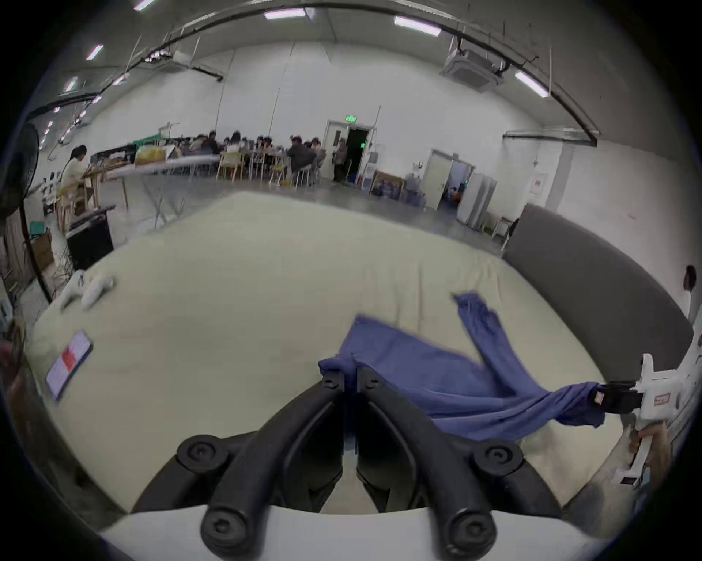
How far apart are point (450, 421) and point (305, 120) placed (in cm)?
785.7

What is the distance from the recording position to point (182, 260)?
18.05 inches

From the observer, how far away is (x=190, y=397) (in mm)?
206

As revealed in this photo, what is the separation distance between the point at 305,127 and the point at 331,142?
1078mm

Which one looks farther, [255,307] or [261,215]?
[261,215]

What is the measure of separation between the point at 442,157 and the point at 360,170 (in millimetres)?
2874

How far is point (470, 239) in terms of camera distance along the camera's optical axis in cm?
448.1

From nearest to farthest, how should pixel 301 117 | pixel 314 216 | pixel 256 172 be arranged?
pixel 314 216
pixel 256 172
pixel 301 117

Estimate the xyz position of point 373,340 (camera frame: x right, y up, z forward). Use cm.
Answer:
(4.4, -11.6, 39.3)

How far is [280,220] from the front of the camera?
2.795ft

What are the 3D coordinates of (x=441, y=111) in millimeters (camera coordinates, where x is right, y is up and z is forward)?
(3023, 5699, 4962)

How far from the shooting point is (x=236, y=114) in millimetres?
5176

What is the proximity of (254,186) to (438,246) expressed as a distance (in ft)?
13.817

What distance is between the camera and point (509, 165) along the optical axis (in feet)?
18.061

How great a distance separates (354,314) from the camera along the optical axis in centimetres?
45.4

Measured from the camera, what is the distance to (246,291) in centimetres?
43.0

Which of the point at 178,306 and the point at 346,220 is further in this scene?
the point at 346,220

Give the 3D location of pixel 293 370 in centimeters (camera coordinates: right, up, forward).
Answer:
(-9.2, -14.2, 30.2)

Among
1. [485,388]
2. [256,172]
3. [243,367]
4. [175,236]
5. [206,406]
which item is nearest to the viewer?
[206,406]

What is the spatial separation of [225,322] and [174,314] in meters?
0.120

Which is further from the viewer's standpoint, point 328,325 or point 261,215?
point 261,215

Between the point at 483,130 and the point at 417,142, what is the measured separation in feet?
8.651

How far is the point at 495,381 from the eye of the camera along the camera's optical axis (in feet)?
1.126
